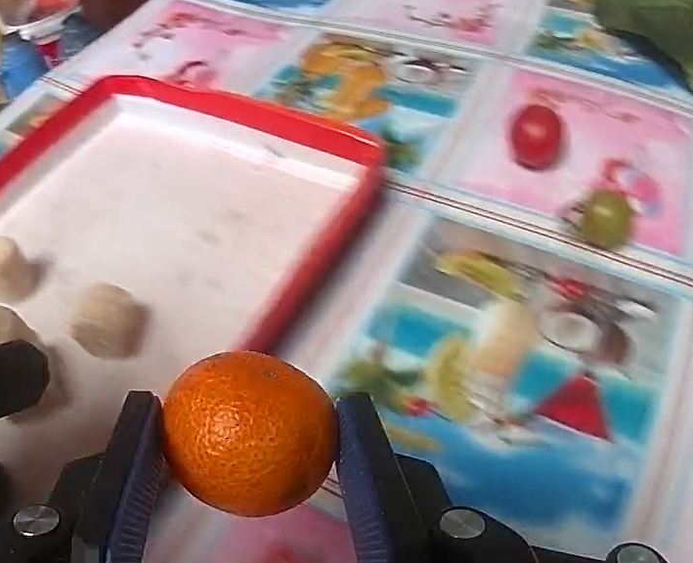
the point at (602, 121) z distance from camera = 318 millimetres
farther from camera (the point at (445, 76) vs the point at (494, 355)) = the point at (445, 76)
sensor-to-point at (108, 111) distance = 347 millimetres
less depth (the point at (34, 538) vs the point at (445, 428)) = the point at (34, 538)
